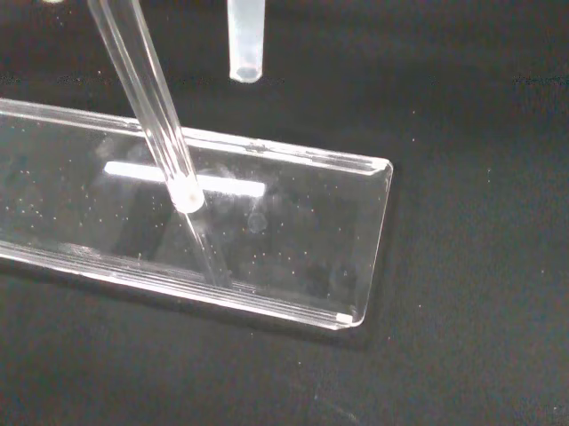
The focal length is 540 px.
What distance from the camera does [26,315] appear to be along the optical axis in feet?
0.85

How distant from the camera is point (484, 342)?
240 mm

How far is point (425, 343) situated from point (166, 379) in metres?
0.12

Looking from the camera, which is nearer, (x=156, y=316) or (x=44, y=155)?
(x=156, y=316)

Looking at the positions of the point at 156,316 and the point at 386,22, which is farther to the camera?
the point at 386,22

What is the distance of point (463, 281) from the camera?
256 mm

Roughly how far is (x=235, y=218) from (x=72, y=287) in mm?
86

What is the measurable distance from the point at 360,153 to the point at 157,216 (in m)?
0.12

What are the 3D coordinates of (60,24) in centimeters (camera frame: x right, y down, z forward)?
(-15.8, -13.2, 38.1)

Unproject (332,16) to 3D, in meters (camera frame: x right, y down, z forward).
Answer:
(0.031, -0.134, 0.370)

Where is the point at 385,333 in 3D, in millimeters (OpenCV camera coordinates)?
(44, 54, 244)

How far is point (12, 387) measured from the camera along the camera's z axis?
0.790 feet

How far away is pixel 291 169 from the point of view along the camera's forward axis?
295 mm

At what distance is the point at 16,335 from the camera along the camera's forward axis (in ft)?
0.83

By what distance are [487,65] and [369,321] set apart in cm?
18.6

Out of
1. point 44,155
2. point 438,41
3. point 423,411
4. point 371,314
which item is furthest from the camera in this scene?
point 438,41

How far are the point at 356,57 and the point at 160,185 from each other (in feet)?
0.49

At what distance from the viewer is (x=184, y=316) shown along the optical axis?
0.26m

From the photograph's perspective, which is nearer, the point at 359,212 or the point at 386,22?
the point at 359,212

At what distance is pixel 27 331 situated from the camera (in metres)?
0.26

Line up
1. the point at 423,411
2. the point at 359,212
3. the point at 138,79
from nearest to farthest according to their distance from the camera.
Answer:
1. the point at 138,79
2. the point at 423,411
3. the point at 359,212

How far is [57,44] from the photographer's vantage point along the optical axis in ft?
1.21

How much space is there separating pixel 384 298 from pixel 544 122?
144 millimetres
